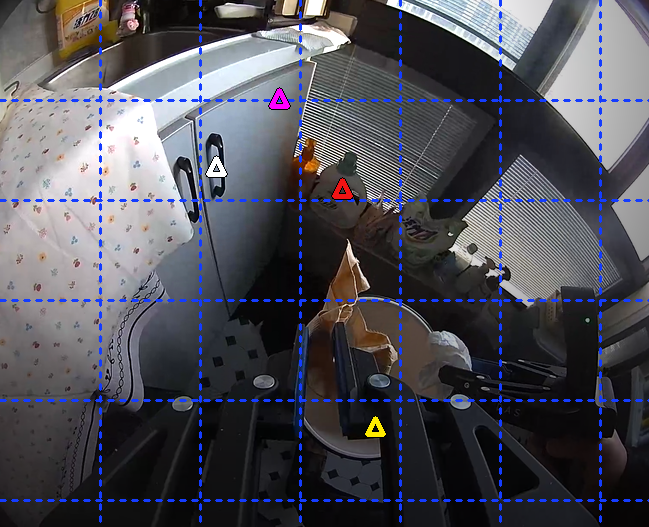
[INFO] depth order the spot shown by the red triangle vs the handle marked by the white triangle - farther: the spot shown by the red triangle
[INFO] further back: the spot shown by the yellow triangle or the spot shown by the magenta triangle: the spot shown by the magenta triangle
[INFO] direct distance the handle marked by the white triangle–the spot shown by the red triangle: 0.441 meters
